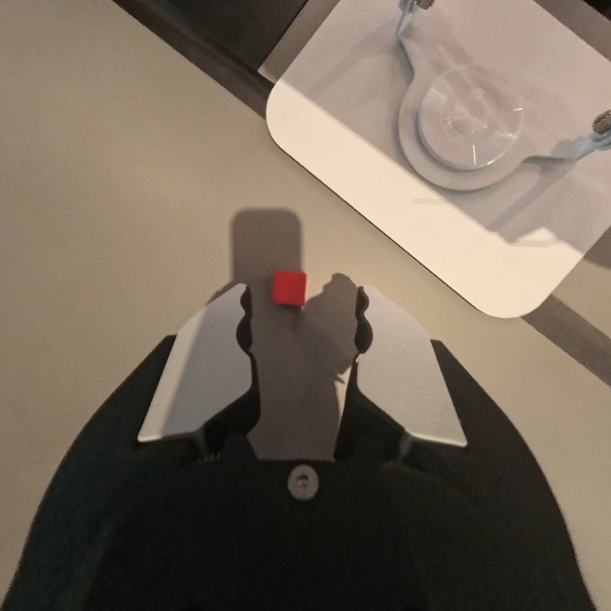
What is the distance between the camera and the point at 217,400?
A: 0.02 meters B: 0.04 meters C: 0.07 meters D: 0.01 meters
C: 0.07 meters
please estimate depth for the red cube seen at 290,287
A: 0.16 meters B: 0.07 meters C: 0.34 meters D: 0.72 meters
A: 0.16 meters
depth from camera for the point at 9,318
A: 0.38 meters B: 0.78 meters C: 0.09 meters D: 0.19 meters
D: 0.19 meters
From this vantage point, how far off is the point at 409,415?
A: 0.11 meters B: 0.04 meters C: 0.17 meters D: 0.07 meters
D: 0.07 meters
